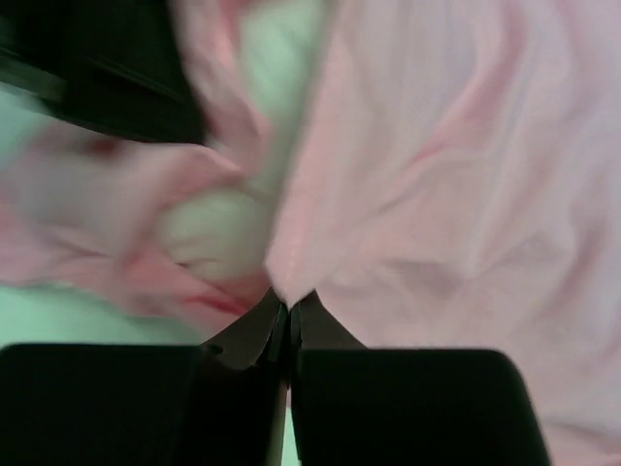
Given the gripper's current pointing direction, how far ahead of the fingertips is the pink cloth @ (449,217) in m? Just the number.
0.060
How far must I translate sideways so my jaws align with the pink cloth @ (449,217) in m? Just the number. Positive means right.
0.083
